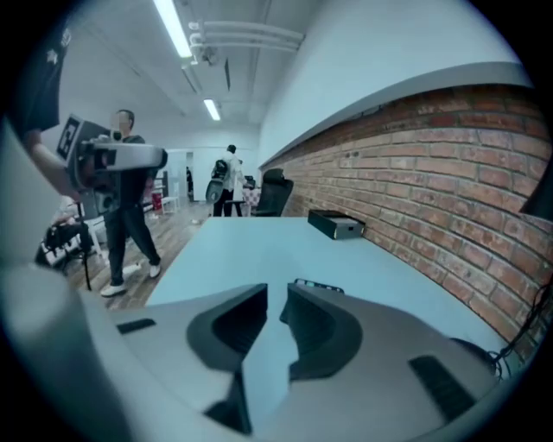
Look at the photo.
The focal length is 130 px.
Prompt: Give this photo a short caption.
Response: Gripper over a table beside a brick wall

Prompt: From where this photo was taken, how far away is point (282, 183)?
Response: 51 inches

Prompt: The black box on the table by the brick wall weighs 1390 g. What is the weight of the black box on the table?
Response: The black box weighs 1390 g.

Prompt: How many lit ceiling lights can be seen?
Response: Two lit ceiling lights can be seen.

Prompt: Pick the farther one: point (381, 241) or point (251, 328).
Response: Point (381, 241)

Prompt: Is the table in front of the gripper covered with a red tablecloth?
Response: No, it isn't.

Prompt: How far back from the lens is the flat black box located at (337, 224)?
Response: 21 inches

